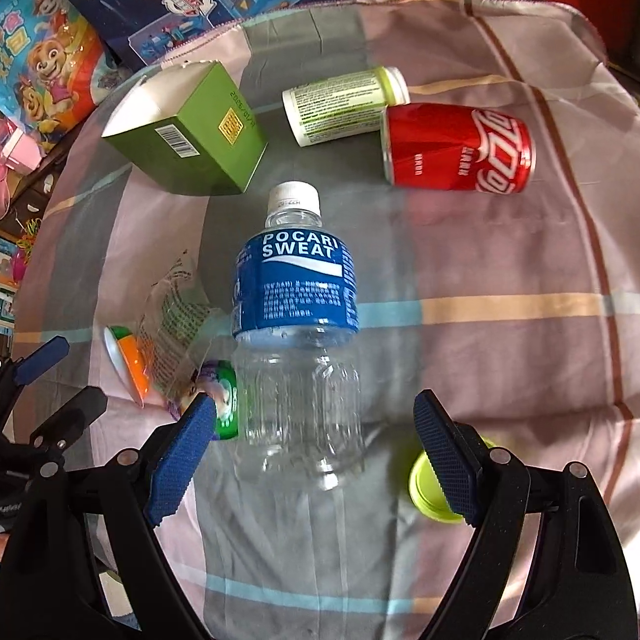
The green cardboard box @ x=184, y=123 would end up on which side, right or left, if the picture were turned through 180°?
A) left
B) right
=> B
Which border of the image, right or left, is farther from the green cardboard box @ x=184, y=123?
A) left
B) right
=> B
